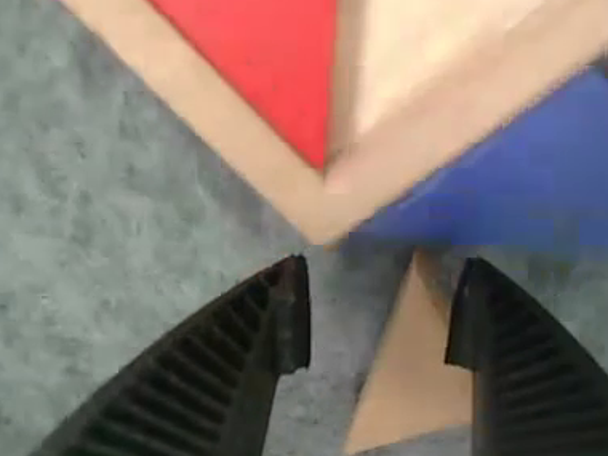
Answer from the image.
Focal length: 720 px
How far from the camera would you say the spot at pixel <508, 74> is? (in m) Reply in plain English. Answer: Seen from the camera, the spot at pixel <508, 74> lies at a depth of 0.116 metres.
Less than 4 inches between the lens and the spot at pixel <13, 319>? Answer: No
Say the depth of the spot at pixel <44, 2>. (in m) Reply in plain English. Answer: The range from the camera to the spot at pixel <44, 2> is 0.118 metres.
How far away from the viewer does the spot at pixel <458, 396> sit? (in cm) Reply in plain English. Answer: The spot at pixel <458, 396> sits 15.4 centimetres from the camera.
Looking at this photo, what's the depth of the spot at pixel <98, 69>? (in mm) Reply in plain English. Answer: From the lens, the spot at pixel <98, 69> is about 124 millimetres away.
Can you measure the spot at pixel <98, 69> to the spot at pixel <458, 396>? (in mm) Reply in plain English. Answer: The spot at pixel <98, 69> and the spot at pixel <458, 396> are 96 millimetres apart.
